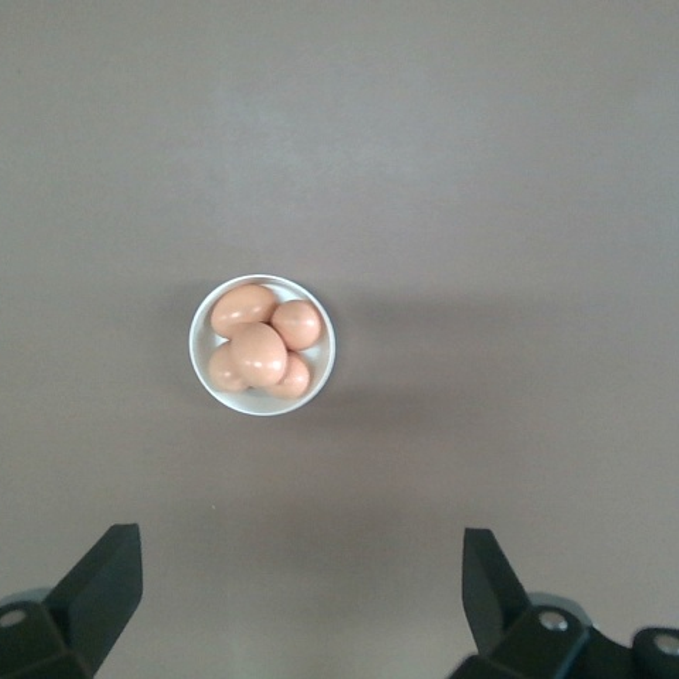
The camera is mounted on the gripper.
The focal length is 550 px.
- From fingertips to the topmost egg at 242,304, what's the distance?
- 31.1 cm
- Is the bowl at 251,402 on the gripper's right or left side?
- Left
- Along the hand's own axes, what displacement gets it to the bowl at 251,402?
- 6.6 cm left, 2.7 cm down, 30.4 cm forward
